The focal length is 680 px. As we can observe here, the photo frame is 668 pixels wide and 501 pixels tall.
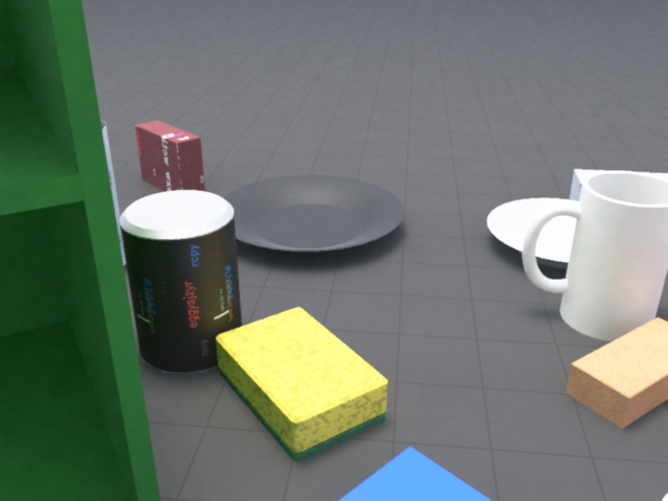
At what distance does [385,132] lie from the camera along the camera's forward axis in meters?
0.97

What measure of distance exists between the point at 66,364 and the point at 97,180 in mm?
245

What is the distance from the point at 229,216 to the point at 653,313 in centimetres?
31.9

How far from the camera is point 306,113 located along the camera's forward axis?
1057 mm

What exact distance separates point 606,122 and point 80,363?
0.84m

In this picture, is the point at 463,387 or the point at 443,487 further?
the point at 463,387

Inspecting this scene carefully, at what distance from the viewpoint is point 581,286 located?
503mm

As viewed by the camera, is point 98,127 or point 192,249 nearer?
point 98,127

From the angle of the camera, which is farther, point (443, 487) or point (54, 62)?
point (443, 487)

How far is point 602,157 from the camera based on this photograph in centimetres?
87.4

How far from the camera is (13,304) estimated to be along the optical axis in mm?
486

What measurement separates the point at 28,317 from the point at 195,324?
0.14 m

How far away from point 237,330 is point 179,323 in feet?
0.13

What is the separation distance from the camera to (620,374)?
42.9cm

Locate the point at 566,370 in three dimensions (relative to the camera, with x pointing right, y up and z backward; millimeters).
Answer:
(162, -83, -474)

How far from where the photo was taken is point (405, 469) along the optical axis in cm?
35.2

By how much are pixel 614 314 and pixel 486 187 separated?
1.019 ft

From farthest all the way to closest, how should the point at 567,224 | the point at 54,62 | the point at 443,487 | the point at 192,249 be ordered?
the point at 567,224 → the point at 192,249 → the point at 443,487 → the point at 54,62

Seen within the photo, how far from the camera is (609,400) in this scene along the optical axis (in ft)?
1.39

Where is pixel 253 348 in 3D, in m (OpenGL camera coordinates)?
(-0.053, -0.063, -0.442)

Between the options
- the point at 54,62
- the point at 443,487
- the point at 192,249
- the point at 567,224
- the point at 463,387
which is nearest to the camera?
the point at 54,62

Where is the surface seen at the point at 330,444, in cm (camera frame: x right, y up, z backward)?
(-0.2, -11.5, -40.4)

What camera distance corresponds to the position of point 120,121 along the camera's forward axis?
3.329 ft
